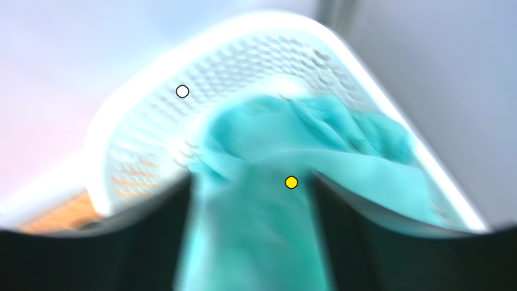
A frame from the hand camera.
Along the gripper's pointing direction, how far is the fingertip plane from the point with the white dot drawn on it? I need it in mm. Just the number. 124
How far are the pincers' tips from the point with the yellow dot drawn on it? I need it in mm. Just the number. 26
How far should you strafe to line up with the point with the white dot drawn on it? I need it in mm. 72 to the left
